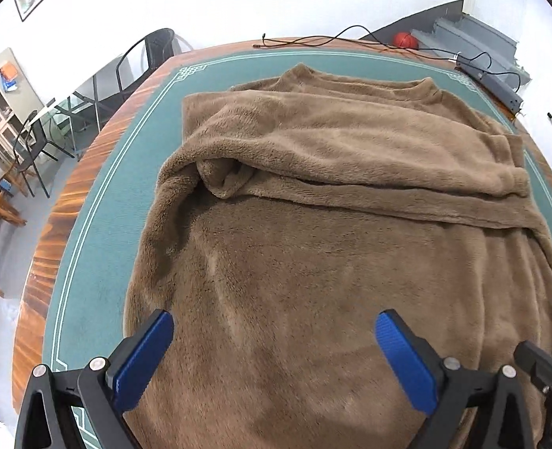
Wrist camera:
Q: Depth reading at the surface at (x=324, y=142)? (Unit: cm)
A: 21.0 cm
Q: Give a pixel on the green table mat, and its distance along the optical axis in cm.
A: (x=96, y=225), 25.1 cm
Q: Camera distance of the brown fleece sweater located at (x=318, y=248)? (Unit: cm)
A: 18.2 cm
